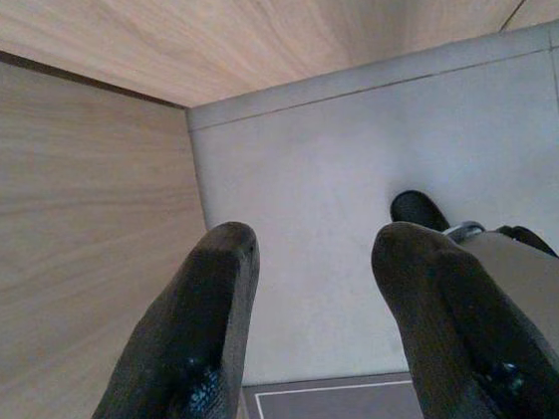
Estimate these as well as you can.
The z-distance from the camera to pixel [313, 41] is 481 mm.
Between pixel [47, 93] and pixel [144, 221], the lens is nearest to pixel [47, 93].
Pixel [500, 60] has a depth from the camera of 597 mm.
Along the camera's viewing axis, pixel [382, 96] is 644 mm out.
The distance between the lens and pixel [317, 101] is 672 mm.
